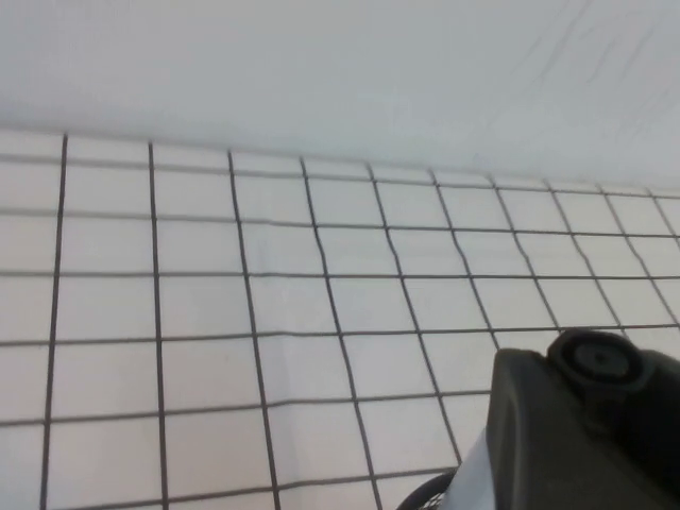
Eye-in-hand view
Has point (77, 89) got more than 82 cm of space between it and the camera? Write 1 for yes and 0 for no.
0
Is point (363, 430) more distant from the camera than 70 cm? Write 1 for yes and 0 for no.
0
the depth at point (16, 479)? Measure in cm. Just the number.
26.4
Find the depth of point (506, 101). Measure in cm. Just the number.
43.5
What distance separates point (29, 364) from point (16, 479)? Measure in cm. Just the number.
5.3
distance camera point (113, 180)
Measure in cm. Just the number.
37.7
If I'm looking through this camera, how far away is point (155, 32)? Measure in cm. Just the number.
35.0
